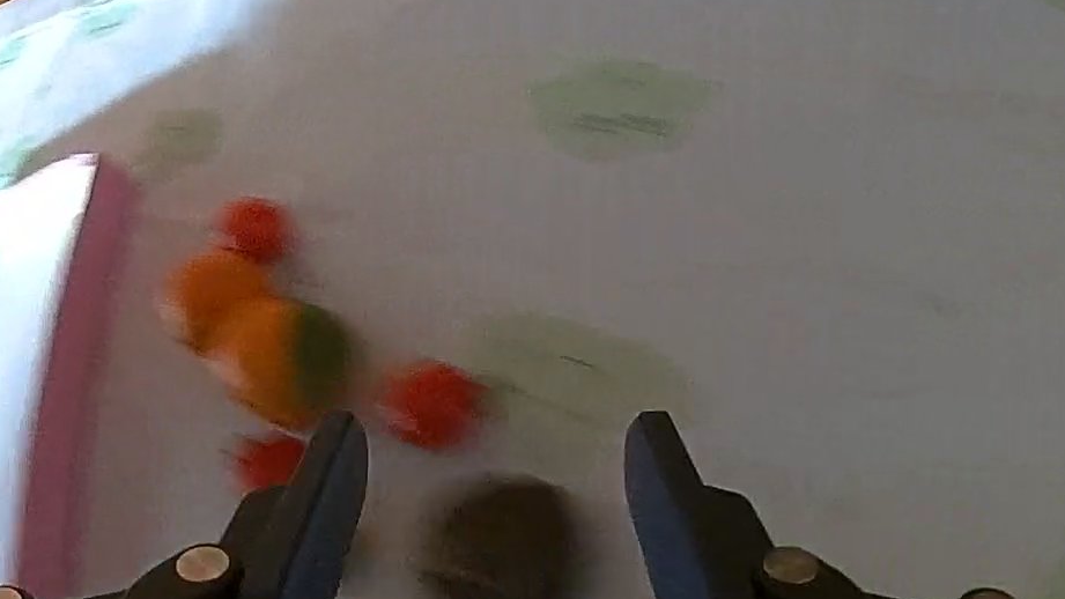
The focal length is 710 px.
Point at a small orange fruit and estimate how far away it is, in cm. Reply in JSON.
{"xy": [209, 285], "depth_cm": 21.8}
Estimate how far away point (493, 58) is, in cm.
26.2
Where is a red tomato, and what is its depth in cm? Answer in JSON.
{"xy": [428, 404], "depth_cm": 18.9}
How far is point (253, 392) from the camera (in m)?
0.20
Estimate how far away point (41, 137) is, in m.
0.38
